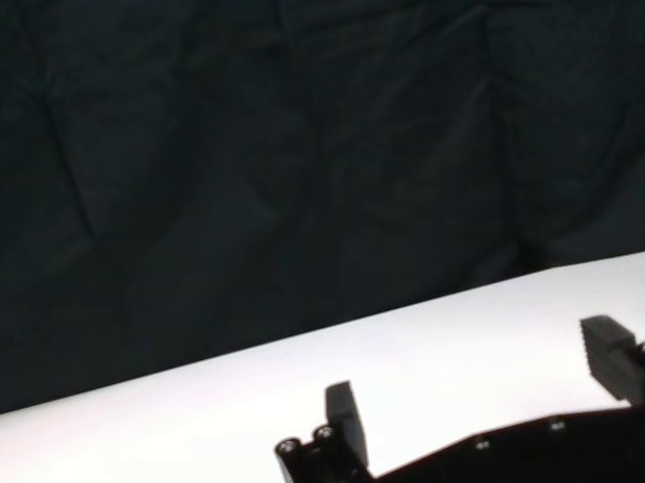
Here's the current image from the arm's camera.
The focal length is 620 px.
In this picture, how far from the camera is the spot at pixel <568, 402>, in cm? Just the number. 37.3
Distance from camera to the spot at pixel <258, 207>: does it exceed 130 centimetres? no
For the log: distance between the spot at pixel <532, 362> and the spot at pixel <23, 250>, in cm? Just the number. 42.4
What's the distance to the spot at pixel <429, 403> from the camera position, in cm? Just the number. 41.2
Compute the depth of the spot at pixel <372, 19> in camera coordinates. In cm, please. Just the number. 51.7
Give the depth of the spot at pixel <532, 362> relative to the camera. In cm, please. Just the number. 43.2
